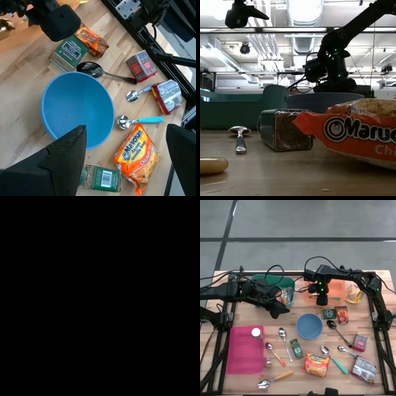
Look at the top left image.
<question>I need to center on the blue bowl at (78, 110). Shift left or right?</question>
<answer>From what I can see, left.</answer>
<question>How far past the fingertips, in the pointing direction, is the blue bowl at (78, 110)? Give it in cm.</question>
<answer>Something like 26.7 cm.</answer>
